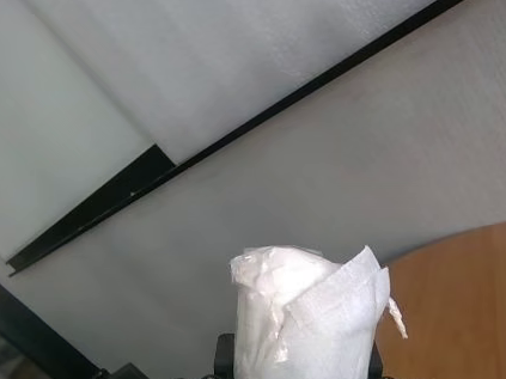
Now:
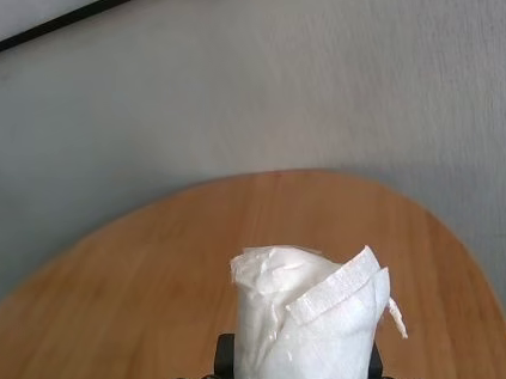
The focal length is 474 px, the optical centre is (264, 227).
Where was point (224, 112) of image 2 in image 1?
[444, 167]
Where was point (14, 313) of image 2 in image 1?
out of view
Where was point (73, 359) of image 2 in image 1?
out of view
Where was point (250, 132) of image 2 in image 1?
[478, 182]
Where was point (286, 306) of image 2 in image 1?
moved
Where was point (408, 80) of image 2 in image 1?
out of view
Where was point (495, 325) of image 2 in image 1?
out of view
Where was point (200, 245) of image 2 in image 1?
[448, 319]
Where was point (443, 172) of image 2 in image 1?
out of view
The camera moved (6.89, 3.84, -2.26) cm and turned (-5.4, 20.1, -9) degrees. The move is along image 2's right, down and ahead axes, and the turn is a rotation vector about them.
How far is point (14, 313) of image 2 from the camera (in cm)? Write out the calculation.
Match in image 1: out of view, so can't triangulate
Depth ≈ 56.6 cm
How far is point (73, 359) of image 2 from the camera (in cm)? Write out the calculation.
Match in image 1: out of view, so can't triangulate
Depth ≈ 45.9 cm
